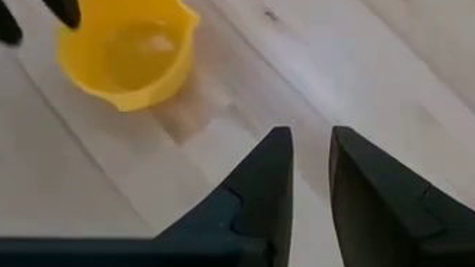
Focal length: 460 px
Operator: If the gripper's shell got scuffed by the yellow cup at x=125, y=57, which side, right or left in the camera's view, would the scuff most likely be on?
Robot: left
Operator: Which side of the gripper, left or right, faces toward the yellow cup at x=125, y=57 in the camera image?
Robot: left
